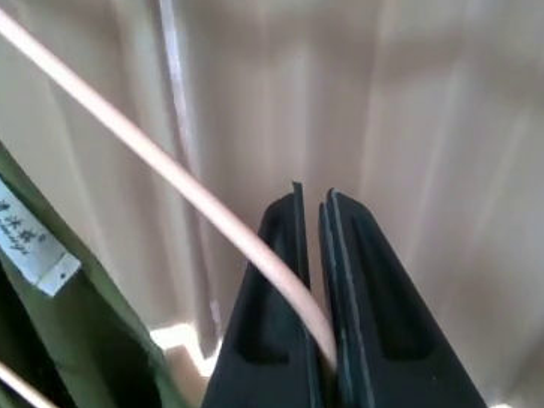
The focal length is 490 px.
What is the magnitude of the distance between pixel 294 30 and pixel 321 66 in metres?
0.054

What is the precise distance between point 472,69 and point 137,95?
0.446 metres

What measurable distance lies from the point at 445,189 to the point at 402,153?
0.093m

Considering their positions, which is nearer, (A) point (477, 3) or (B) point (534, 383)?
(A) point (477, 3)

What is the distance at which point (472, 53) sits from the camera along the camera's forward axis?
0.574 m

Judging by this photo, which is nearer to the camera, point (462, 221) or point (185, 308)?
point (462, 221)

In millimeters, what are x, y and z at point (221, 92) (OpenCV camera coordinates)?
(-67, -148, 659)

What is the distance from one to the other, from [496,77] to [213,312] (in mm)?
750

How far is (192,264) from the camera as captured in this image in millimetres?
967

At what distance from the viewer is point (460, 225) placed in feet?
2.517

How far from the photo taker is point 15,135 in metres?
0.841

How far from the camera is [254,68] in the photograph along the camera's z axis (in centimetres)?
63.8

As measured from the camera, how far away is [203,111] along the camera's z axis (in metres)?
0.685

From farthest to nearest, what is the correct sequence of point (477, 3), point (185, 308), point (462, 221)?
point (185, 308)
point (462, 221)
point (477, 3)

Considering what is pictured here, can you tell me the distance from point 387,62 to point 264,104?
0.171 meters

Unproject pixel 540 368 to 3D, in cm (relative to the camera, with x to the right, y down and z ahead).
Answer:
(55.8, 34.1, 99.0)

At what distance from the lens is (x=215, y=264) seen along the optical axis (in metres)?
0.958

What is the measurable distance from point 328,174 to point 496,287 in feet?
1.284

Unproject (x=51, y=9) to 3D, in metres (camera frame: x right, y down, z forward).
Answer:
(-0.267, -0.235, 0.607)

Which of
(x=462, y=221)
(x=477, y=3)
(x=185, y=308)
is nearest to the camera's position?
(x=477, y=3)

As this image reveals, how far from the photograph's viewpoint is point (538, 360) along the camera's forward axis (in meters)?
0.978

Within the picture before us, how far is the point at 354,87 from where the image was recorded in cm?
62.1
